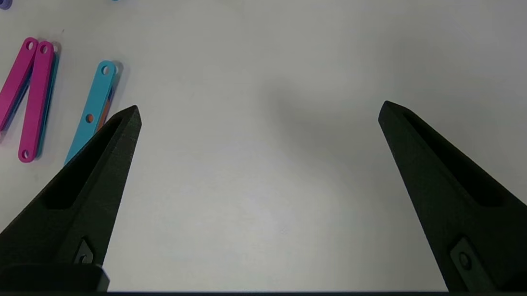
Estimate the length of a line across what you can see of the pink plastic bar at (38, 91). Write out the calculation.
Real span ≈ 12.9 cm
Edge pixels: (26, 162), (47, 41)
Span in pixels = √((47 − 26)² + (162 − 41)²) = 123 px
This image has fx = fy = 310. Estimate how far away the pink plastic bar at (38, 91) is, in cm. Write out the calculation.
Depth = focal length × real span / span in pixels = 310 × 12.9 / 123 = 32.5 cm
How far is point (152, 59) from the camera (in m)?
0.308
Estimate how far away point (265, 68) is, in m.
0.279
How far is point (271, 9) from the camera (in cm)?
28.3
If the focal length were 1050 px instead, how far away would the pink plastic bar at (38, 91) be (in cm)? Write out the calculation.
Depth = focal length × real span / span in pixels = 1050 × 12.9 / 123 = 110.1 cm
